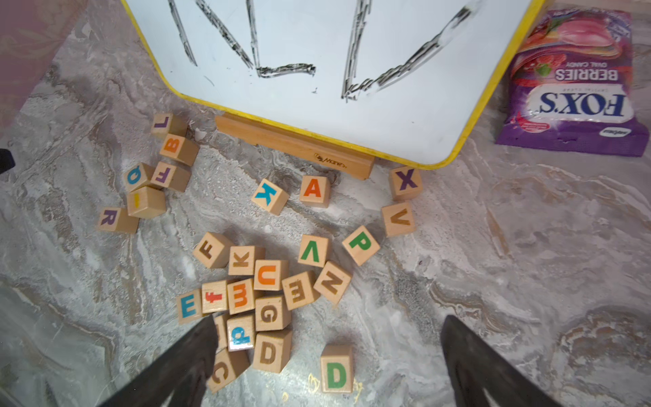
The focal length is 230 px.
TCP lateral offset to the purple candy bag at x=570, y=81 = Right by 25.3 cm
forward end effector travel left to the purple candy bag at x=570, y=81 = 20.2 cm
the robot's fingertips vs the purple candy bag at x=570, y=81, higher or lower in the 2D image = Lower
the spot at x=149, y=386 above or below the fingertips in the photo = Below
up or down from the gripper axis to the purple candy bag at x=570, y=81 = Up
